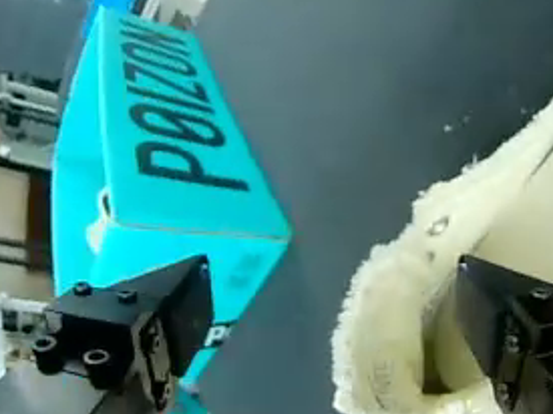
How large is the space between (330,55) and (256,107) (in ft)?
0.373

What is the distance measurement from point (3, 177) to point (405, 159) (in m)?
4.193

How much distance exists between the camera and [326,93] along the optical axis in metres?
0.346

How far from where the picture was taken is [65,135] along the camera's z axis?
24.79 inches

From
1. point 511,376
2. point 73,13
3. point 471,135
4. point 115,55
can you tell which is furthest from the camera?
point 73,13

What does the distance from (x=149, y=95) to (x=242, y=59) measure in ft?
0.409

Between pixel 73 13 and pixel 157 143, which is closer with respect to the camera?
pixel 157 143

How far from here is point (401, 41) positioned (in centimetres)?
28.3

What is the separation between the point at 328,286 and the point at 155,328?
10.10 inches

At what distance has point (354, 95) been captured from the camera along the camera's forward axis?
318 millimetres

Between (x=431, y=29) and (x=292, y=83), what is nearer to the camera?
(x=431, y=29)

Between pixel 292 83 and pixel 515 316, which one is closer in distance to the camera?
pixel 515 316

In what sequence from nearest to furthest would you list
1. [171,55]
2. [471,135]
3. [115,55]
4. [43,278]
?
[471,135] → [115,55] → [171,55] → [43,278]

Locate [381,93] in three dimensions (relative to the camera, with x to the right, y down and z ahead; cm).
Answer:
(7.6, -8.2, 29.6)

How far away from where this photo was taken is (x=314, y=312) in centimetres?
33.9

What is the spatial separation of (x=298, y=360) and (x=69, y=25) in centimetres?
161.8

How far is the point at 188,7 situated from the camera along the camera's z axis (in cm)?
158.9

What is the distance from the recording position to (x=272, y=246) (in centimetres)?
35.6

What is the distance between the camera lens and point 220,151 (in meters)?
0.400

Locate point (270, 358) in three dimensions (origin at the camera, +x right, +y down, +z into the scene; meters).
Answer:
(-0.009, 0.143, 0.382)

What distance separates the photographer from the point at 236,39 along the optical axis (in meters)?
0.490

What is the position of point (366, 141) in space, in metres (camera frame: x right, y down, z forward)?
(0.066, -0.047, 0.305)

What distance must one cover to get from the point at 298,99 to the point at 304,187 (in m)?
0.083
